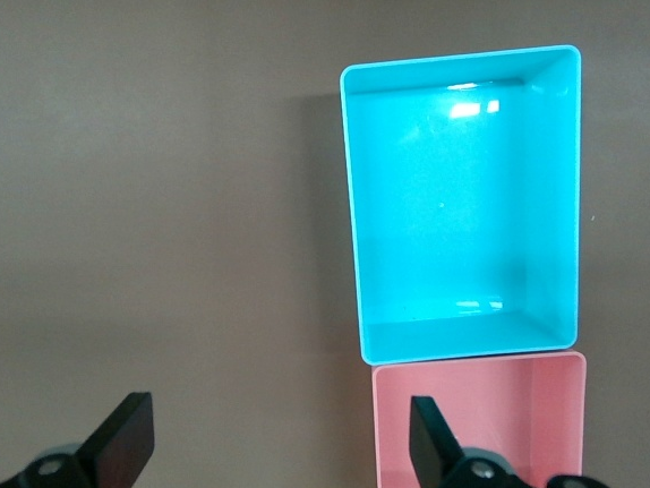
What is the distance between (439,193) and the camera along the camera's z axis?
0.563 meters

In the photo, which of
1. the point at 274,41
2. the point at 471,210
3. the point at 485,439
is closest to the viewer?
the point at 274,41

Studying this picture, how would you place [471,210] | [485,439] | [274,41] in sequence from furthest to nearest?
1. [485,439]
2. [471,210]
3. [274,41]

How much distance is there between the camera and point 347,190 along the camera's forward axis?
56.2cm

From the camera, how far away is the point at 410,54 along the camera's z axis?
537 millimetres

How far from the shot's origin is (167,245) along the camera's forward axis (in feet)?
1.871

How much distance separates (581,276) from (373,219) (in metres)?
0.287

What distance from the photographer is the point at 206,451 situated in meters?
0.617

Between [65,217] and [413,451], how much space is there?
570 mm

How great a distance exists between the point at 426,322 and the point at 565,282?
17.3 centimetres

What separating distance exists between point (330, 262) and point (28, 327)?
0.423m

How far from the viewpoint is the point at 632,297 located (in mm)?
587

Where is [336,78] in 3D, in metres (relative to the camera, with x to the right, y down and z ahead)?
(0.014, -0.204, 0.540)

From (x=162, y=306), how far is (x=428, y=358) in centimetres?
35.0

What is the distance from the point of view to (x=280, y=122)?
548 mm

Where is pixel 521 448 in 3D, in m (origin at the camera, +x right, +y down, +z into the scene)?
(0.277, 0.290, 0.619)

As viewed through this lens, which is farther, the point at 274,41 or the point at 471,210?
the point at 471,210

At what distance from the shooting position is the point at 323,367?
0.599 metres

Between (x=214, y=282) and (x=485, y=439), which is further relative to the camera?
(x=485, y=439)

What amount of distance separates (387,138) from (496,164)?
0.142 m

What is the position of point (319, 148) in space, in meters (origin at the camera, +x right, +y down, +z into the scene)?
(-0.007, -0.120, 0.553)

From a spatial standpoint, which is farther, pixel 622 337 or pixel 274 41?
pixel 622 337

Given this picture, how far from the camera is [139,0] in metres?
0.523
